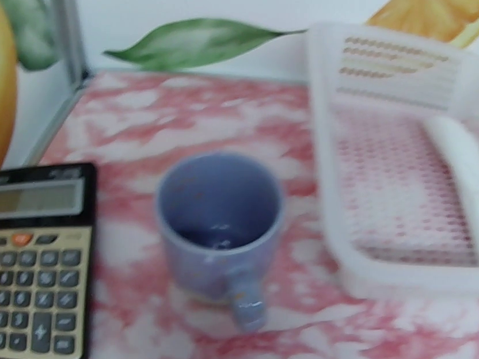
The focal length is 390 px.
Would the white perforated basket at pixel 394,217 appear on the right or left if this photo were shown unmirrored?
Right
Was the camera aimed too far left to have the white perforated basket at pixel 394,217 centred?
Yes
